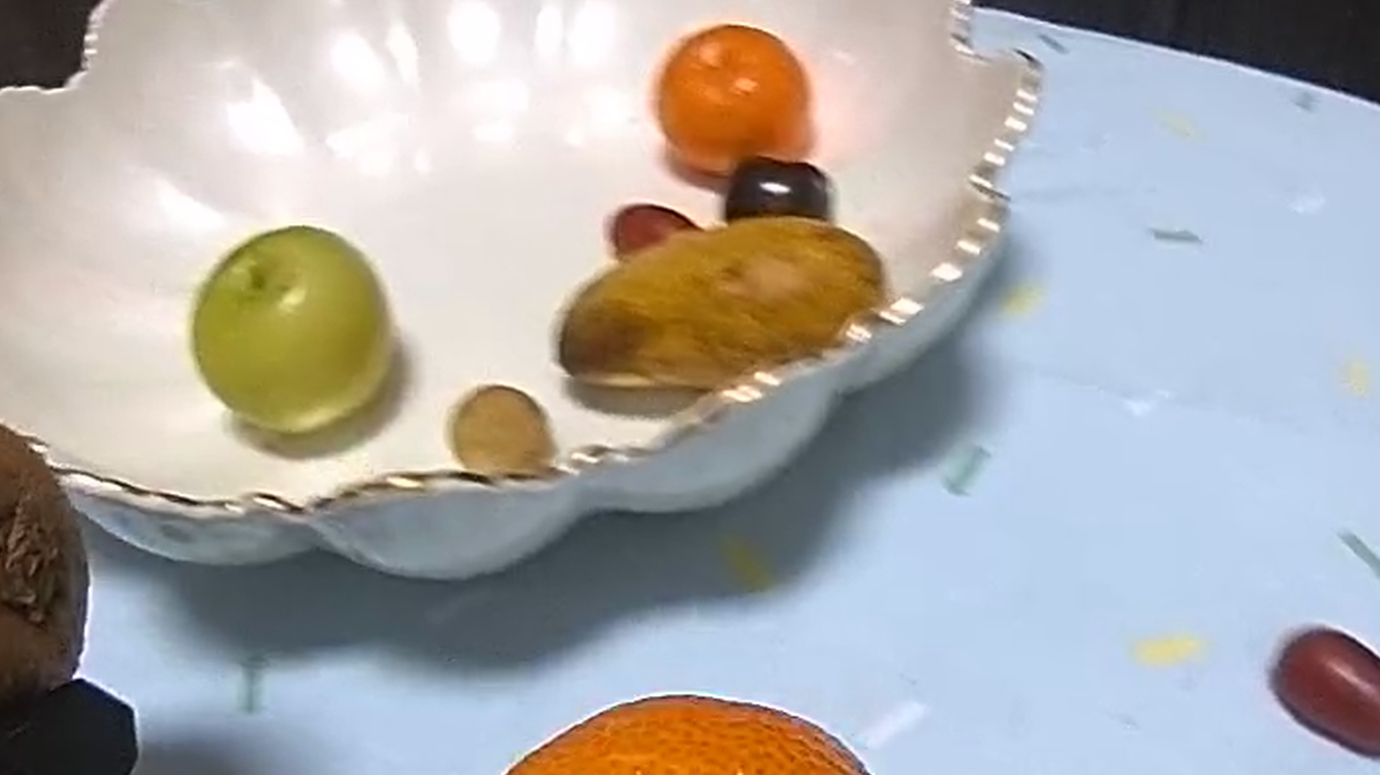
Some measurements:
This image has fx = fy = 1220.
- i need the depth for the bowl at (273, 6)
In cm, please. No need to be exact. Tell me briefly.
- Depth: 36 centimetres.
- i need the depth for the yellow-brown oblong fruit at (721, 328)
In cm, please. No need to be exact. Tell me briefly.
- Depth: 25 centimetres.
- i need the depth for the light blue tablecloth at (1351, 395)
In cm, please. No need to be exact. Tell me briefly.
- Depth: 28 centimetres.
- i need the depth for the green apple at (287, 328)
In cm, please. No need to be exact. Tell me briefly.
- Depth: 26 centimetres.
- i need the depth for the red oblong fruit at (1339, 689)
In cm, please. No need to be exact. Tell me briefly.
- Depth: 22 centimetres.
